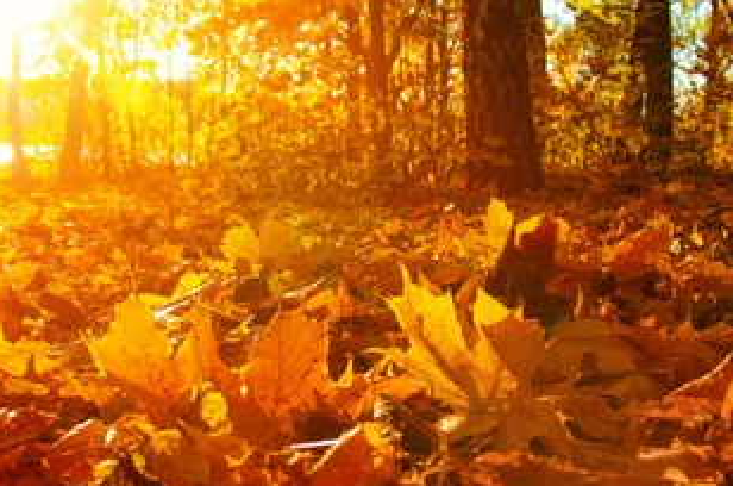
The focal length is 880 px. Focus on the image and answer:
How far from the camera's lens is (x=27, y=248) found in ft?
16.6

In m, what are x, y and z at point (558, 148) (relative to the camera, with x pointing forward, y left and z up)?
(9.96, -2.14, 1.05)

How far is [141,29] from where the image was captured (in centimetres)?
2165

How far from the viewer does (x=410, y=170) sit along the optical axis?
8.43 meters

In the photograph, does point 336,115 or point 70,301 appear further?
point 336,115

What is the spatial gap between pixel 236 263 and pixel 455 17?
9.55 metres

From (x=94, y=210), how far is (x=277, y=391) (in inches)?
297

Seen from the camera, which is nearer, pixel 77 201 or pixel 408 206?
pixel 408 206

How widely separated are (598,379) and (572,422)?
10.6 inches

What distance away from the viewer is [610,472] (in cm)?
90

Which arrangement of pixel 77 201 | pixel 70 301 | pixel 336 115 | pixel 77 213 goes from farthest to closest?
pixel 336 115
pixel 77 201
pixel 77 213
pixel 70 301

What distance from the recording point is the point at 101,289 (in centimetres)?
301

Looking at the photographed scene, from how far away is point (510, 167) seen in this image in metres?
6.11

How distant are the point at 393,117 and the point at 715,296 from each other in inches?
256

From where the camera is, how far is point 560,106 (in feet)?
27.7

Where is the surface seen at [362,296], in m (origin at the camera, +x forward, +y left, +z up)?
(2.16, 0.01, -0.13)

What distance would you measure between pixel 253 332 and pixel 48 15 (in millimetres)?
16098

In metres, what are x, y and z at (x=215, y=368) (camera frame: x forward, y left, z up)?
(1.18, 0.21, -0.17)

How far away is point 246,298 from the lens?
7.44 feet

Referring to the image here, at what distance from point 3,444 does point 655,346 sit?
3.56 ft

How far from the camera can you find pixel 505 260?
6.19ft

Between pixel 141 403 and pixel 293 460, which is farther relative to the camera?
pixel 141 403

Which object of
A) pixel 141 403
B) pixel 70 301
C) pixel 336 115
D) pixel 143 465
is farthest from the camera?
pixel 336 115
